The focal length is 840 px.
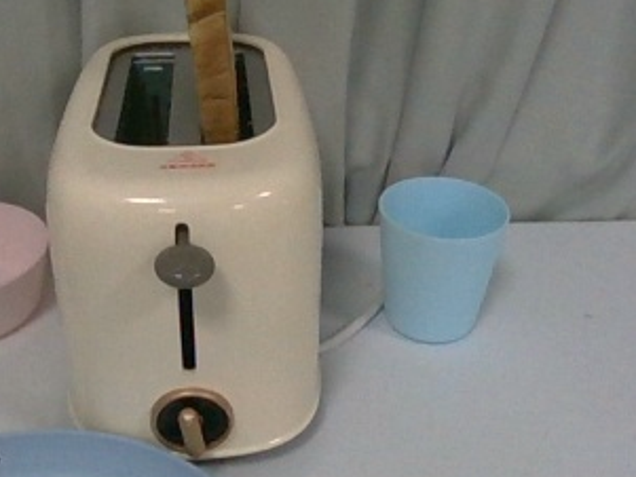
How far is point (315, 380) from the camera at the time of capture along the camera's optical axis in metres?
0.436

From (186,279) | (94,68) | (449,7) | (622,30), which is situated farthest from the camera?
(622,30)

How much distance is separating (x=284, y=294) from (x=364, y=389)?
0.132 m

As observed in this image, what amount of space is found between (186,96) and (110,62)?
0.068m

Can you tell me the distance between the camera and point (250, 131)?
0.435m

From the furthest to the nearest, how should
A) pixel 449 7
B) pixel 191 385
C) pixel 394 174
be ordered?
pixel 394 174
pixel 449 7
pixel 191 385

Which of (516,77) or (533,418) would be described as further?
(516,77)

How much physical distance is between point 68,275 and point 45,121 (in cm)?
20.9

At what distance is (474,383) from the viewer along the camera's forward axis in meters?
0.507

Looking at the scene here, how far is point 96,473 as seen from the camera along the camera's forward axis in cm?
41.0

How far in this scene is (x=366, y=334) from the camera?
0.538 m

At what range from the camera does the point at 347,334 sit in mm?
531

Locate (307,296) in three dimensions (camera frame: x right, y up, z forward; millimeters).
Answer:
(-6, -27, 401)

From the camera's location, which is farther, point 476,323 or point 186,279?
point 476,323

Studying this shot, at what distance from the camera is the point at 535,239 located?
25.38 inches

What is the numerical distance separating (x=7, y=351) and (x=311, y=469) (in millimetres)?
204

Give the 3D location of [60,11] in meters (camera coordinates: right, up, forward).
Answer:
(-0.159, 0.140, 0.506)

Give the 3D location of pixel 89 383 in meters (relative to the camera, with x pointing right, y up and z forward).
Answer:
(-0.111, -0.071, 0.402)

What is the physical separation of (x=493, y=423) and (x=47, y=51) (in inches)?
13.72

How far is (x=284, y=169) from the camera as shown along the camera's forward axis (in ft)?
1.228

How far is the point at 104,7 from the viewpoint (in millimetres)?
499

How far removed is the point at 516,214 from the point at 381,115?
0.145 meters

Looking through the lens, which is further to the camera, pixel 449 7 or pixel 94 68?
pixel 449 7
